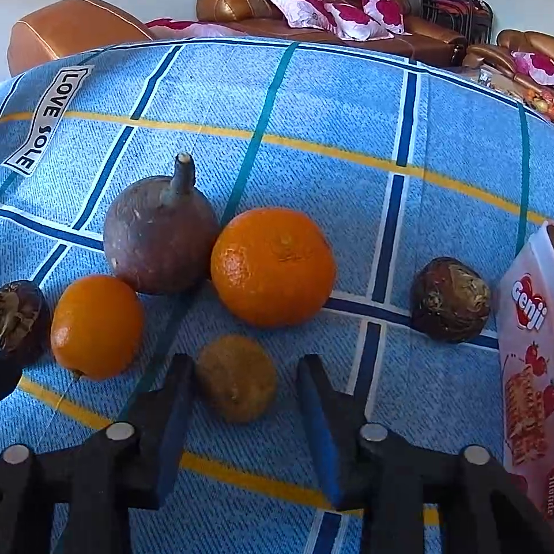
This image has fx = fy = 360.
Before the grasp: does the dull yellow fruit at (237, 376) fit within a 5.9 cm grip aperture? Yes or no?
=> Yes
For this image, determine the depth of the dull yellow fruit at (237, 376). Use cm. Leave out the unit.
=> 10.6
